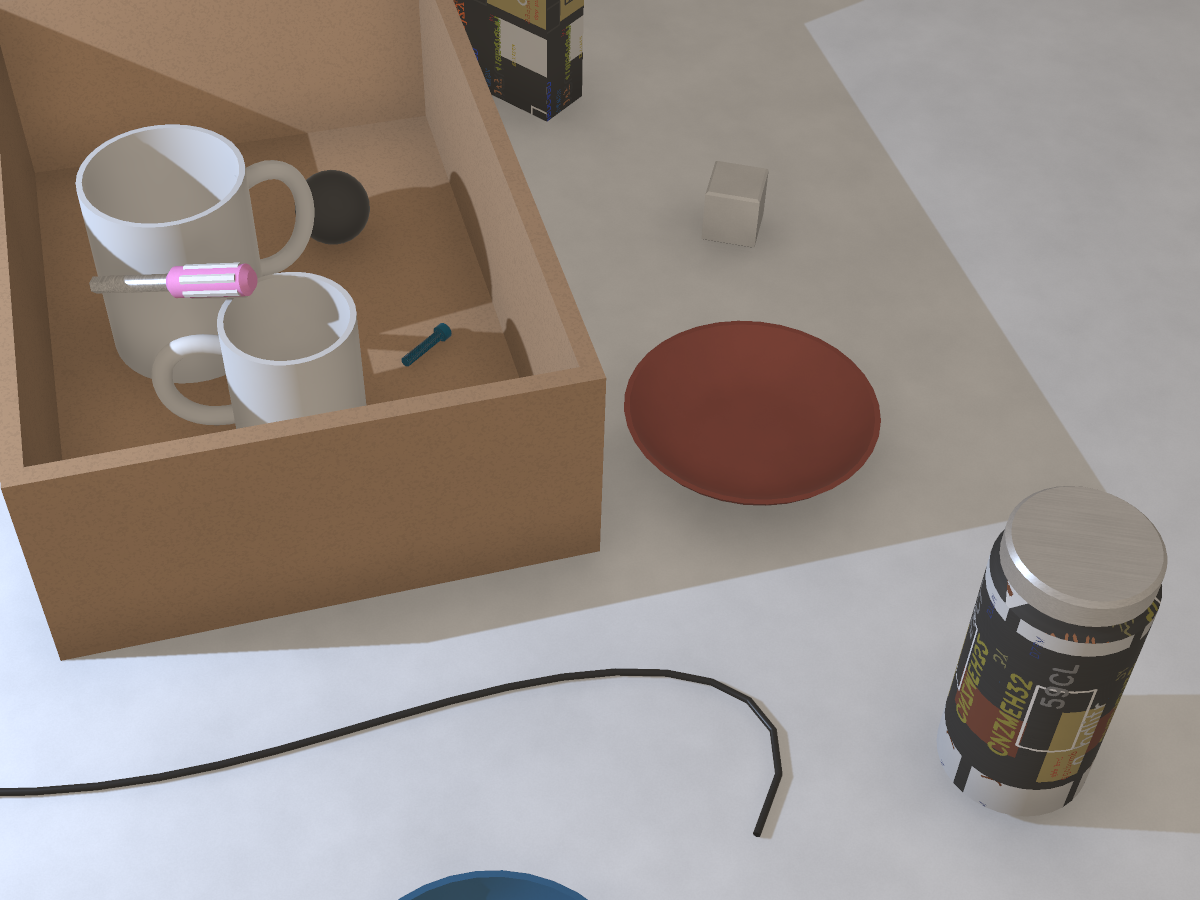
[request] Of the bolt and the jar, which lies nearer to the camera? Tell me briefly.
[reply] The jar, it seems.
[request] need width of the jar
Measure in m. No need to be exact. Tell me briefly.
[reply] I'd say 0.06 meters.
